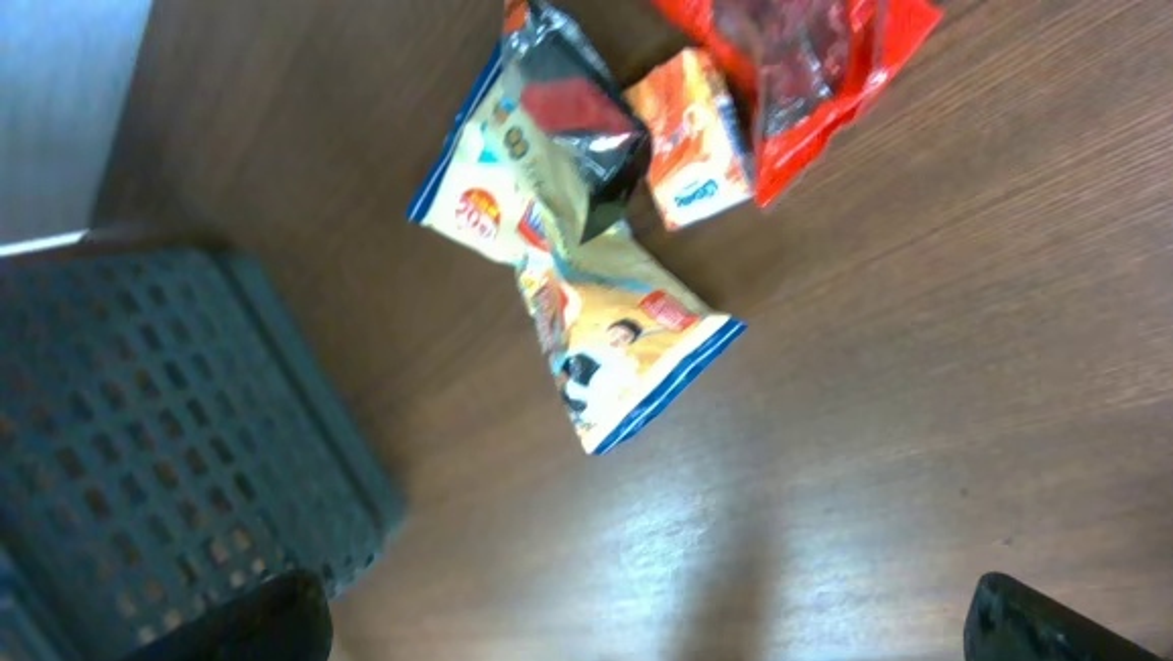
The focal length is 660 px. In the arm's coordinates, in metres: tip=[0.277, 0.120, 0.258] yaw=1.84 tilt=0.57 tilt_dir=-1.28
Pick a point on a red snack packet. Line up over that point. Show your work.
Red snack packet: pixel (810, 53)
Where the gripper would land: (965, 232)
Gap right in the picture ≈ -0.065 m
Gap up in the picture ≈ 0.073 m
Picture right, in the arm's axes = (cos(yaw), sin(yaw)) = (cos(1.84), sin(1.84)) = (-0.266, 0.964)
Picture up, in the arm's axes = (-sin(yaw), cos(yaw)) = (-0.964, -0.266)
Move = gap right * picture right + gap up * picture up = -0.065 * (-0.266, 0.964) + 0.073 * (-0.964, -0.266) = (-0.053, -0.082) m
Target = tip + move = (0.277, 0.120) + (-0.053, -0.082) = (0.224, 0.038) m
Distance to move = sqrt((-0.053)^2 + (-0.082)^2) = 0.098 m
Lined up already (within 0.02 m)? 0.098 >= 0.02, so no
